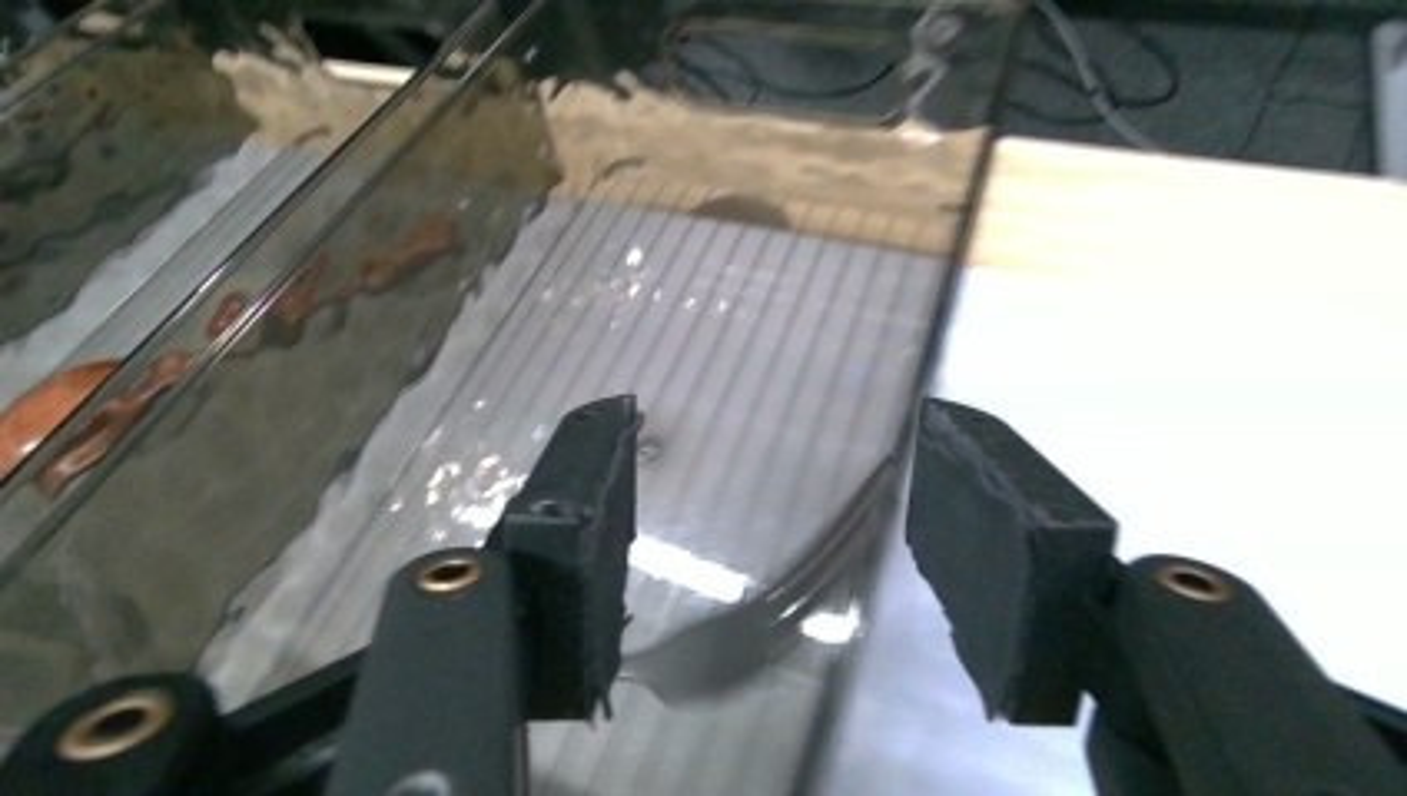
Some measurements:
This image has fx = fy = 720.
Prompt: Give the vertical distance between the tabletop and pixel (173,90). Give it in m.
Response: Approx. 0.04 m.

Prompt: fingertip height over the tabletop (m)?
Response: Approx. 0.09 m.

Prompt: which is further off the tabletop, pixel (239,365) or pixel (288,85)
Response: Pixel (239,365).

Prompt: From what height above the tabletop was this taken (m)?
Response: Approx. 0.19 m.

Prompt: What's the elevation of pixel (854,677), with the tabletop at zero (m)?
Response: Approx. 0.00 m.

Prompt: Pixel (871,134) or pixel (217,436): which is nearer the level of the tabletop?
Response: Pixel (871,134).

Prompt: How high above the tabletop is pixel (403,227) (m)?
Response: Approx. 0.05 m.

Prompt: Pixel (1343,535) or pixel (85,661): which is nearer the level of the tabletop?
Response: Pixel (1343,535).

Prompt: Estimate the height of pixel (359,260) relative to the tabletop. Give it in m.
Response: Approx. 0.05 m.

